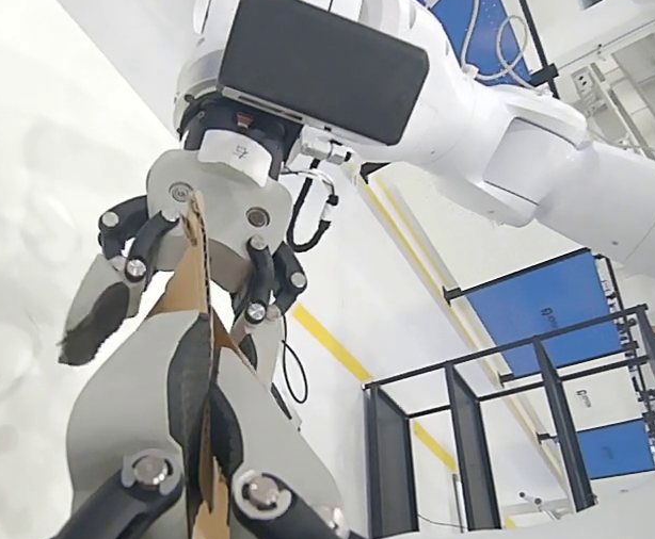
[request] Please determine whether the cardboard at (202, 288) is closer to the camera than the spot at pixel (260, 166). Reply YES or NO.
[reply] YES
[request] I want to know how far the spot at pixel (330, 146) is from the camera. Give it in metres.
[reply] The depth of the spot at pixel (330, 146) is 0.323 metres.
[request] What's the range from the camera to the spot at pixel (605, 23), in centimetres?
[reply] The range from the camera to the spot at pixel (605, 23) is 500.9 centimetres.
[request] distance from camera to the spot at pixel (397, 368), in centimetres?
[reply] The camera sees the spot at pixel (397, 368) at a depth of 276.5 centimetres.
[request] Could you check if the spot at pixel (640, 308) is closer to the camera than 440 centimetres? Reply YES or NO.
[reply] YES
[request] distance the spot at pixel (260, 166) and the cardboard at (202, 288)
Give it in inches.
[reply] The distance of the spot at pixel (260, 166) from the cardboard at (202, 288) is about 5.7 inches.
